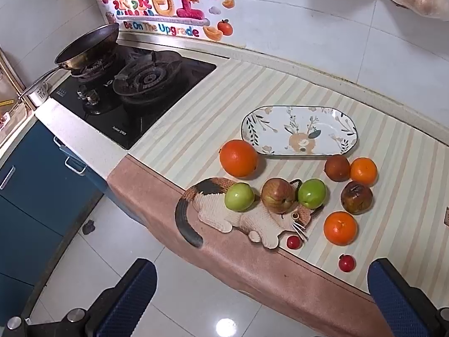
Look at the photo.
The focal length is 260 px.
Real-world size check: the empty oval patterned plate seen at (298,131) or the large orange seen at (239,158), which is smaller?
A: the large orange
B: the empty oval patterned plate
A

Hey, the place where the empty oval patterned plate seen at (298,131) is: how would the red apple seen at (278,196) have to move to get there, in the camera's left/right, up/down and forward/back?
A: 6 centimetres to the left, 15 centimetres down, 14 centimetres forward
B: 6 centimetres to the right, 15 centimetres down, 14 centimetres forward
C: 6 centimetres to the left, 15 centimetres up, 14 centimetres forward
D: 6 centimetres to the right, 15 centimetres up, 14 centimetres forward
D

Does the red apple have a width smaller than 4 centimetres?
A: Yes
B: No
B

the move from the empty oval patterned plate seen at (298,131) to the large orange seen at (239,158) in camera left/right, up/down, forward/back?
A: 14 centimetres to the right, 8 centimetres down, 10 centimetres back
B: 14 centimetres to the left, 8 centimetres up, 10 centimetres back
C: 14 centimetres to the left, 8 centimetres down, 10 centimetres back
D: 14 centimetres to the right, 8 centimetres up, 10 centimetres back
C

